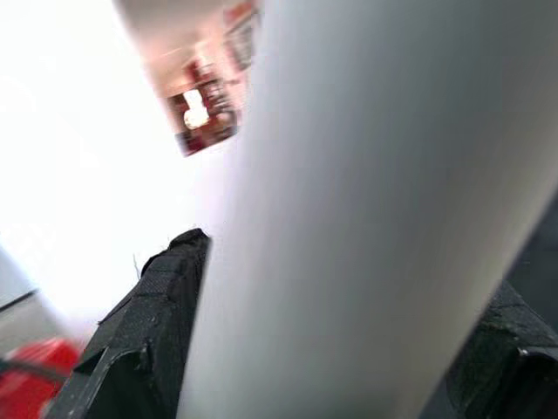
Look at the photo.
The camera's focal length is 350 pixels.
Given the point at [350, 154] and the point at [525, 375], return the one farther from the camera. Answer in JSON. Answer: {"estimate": "point at [525, 375]"}
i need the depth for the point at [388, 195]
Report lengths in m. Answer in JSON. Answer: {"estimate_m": 0.040}
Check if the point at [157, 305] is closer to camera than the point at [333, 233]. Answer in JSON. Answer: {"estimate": false}
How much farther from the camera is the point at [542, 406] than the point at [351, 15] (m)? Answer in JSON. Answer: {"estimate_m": 0.026}
